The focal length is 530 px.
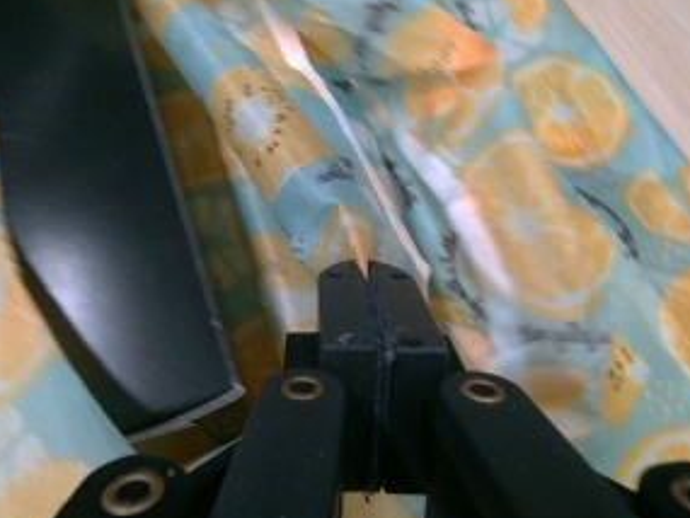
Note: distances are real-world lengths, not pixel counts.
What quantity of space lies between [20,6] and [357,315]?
0.585 feet

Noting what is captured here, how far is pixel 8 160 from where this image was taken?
0.15 m

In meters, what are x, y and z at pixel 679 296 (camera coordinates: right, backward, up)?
(0.118, -0.195, -0.013)

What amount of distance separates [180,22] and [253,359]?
0.404ft

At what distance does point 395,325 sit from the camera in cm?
8.3

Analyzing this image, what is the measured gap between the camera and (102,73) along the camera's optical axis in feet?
0.54

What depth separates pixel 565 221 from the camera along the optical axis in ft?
0.66

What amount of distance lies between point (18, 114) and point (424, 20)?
16.5 cm

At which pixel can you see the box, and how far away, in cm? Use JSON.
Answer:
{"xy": [98, 202], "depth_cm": 14.5}

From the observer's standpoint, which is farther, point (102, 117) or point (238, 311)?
point (238, 311)

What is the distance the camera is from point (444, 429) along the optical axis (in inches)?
2.68

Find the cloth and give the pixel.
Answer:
(345, 228)

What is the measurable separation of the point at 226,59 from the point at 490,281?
11.9 cm

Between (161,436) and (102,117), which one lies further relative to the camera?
(102,117)

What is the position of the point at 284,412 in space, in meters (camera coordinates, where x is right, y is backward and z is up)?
(-0.008, -0.064, -0.019)

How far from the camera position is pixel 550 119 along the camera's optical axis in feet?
0.76

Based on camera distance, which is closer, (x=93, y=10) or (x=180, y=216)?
(x=180, y=216)

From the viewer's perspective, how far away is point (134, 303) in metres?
0.13

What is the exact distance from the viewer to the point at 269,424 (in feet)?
0.20
